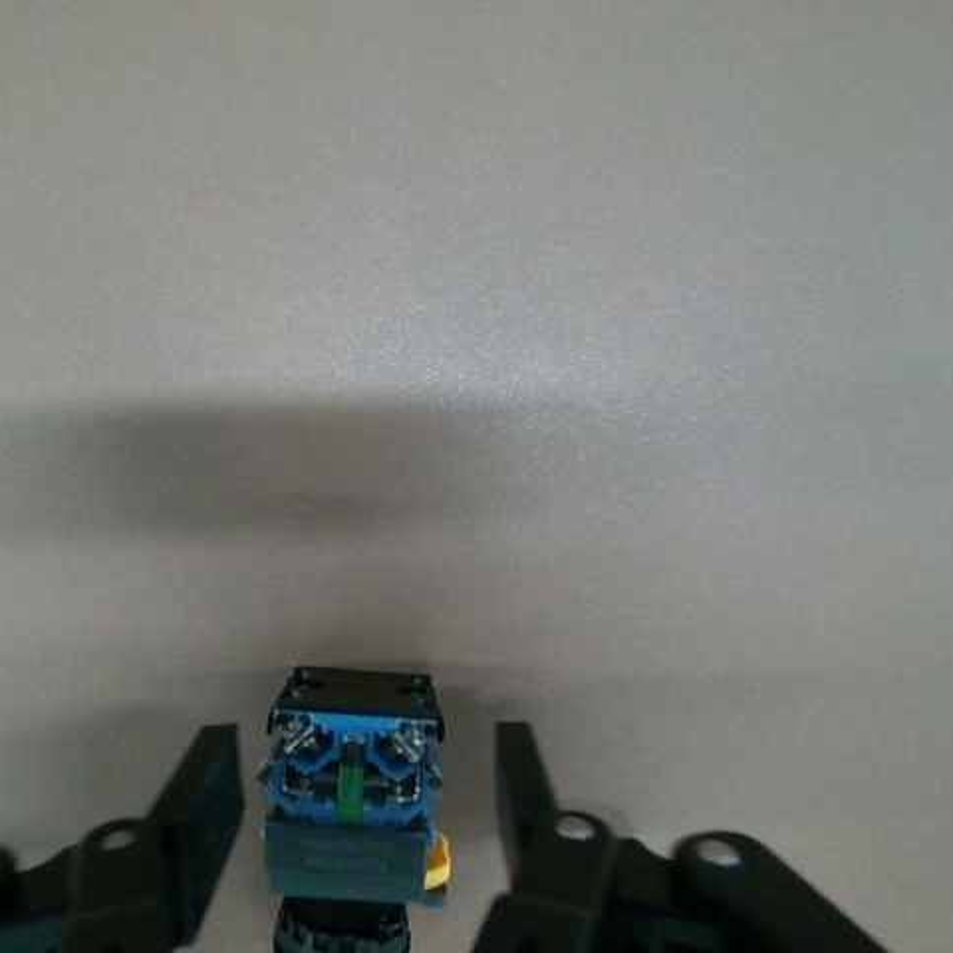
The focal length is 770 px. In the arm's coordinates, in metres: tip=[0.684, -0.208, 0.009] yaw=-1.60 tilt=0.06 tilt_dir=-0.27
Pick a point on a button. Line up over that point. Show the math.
Button: at (354, 803)
Going straight down, the gripper lands at: (365, 759)
Offset right in the image ~ -0.002 m
Offset up in the image ~ -0.003 m
Image right, in the arm's axes = (cos(yaw), sin(yaw)) = (cos(-1.60), sin(-1.60)) = (-0.029, -1.000)
Image up, in the arm's axes = (-sin(yaw), cos(yaw)) = (1.000, -0.029)
Move = offset right * image right + offset up * image up = -0.002 * (-0.029, -1.000) + (-0.003) * (1.000, -0.029) = (-0.003, 0.002) m
New position = tip + move = (0.684, -0.208) + (-0.003, 0.002) = (0.681, -0.206) m
Length of the move = sqrt((-0.003)**2 + 0.002**2) = 0.004 m
Already lined up (within 0.02 m)? 0.004 < 0.02, so yes
